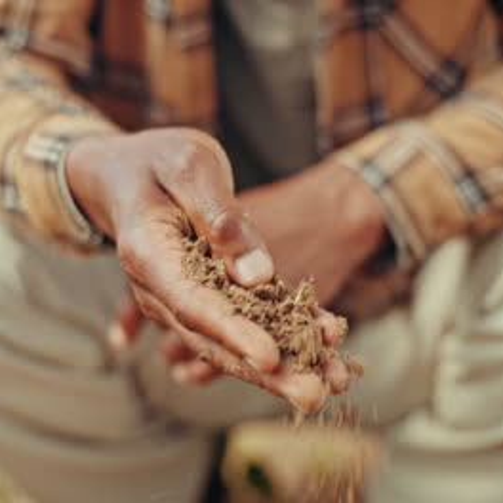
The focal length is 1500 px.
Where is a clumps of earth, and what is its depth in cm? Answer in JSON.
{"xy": [271, 309], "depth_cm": 79.1}
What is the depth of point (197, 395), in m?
1.070
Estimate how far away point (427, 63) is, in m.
1.086
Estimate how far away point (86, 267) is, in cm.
106.4
